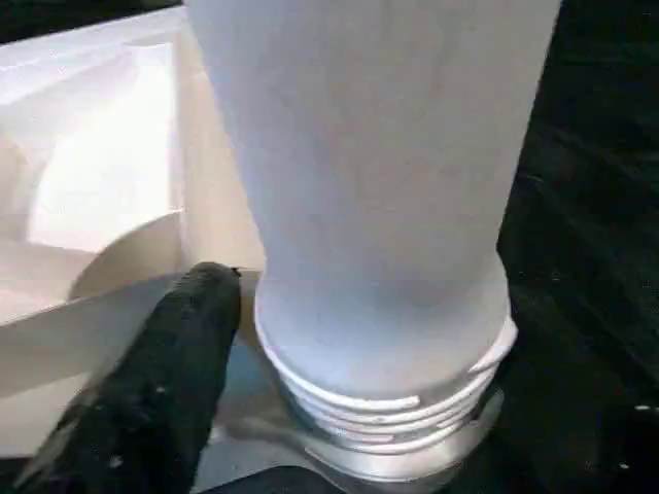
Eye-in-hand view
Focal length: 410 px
Q: Is point (633,183) farther from the camera than point (649,109), or is it the other way around?
A. point (633,183)
B. point (649,109)
A: B
Q: Estimate the distance between the camera and point (601,263).
A. 13 cm
B. 28 cm
A: A
Q: Which is the closer of the two, point (567,56) or point (624,232)?
A. point (567,56)
B. point (624,232)
A: B
Q: distance from camera to point (578,178)?
A. 36 cm
B. 16 cm
C. 24 cm
D. 11 cm
A: B
Q: Distance between point (649,109) and point (633,183) please
A. 6 cm
B. 3 cm
A: A
Q: Estimate how far from the lens point (525,236) is.
A. 14 cm
B. 66 cm
C. 31 cm
A: A
Q: I'd like to know the distance between point (578,178) and point (567,56).
A. 20 cm
B. 11 cm
C. 6 cm
D. 37 cm
A: B
Q: How far would I have to move to get from point (601,263) to point (624,232) in a straight line? Round it.
A: 2 cm.
